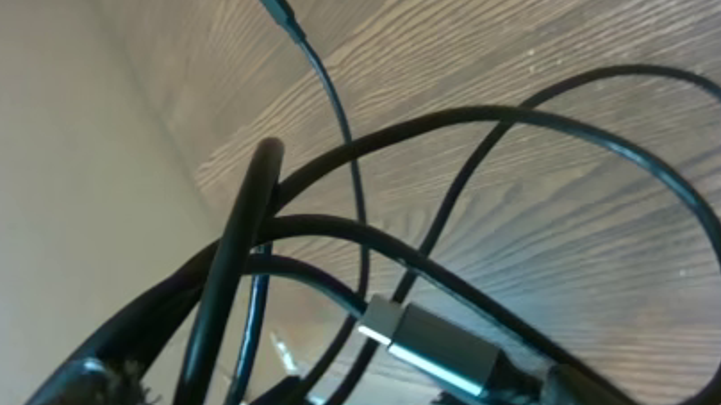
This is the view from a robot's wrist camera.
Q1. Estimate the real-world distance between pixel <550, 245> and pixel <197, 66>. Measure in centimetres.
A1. Approximately 51.7 centimeters.

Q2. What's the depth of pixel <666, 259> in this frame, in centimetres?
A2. Approximately 35.9 centimeters.

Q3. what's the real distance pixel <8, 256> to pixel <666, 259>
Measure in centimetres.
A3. Approximately 83.6 centimeters.

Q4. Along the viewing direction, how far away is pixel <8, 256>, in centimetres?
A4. Approximately 82.1 centimeters.

